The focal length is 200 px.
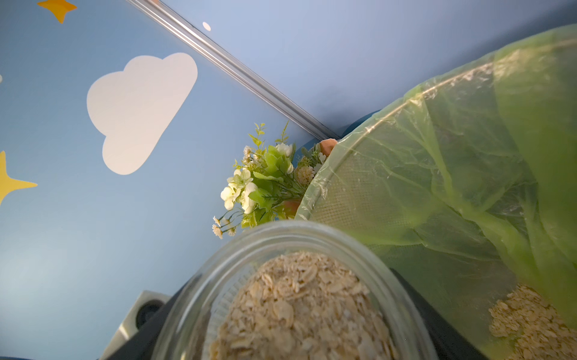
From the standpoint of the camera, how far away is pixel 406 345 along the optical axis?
0.205 feet

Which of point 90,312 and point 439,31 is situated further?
point 90,312

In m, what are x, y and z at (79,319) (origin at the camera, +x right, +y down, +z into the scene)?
(-0.435, 0.294, 0.421)

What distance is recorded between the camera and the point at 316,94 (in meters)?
0.520

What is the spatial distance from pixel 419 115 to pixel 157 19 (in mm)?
591

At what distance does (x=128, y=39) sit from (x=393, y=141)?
1.917 feet

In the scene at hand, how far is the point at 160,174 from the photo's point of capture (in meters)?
0.477

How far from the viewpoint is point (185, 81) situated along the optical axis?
1.638 feet

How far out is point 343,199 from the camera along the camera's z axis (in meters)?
0.209

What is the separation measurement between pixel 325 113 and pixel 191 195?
1.366 feet

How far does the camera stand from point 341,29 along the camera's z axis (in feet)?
1.123

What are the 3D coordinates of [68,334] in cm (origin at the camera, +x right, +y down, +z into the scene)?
(-45.0, 31.6, 41.5)

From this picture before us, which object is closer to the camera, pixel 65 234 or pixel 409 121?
pixel 409 121

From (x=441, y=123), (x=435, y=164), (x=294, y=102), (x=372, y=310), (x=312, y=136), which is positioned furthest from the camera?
(x=312, y=136)

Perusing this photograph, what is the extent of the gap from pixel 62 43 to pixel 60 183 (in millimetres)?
263

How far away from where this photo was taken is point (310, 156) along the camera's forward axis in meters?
0.460

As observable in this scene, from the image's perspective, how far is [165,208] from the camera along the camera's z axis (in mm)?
483
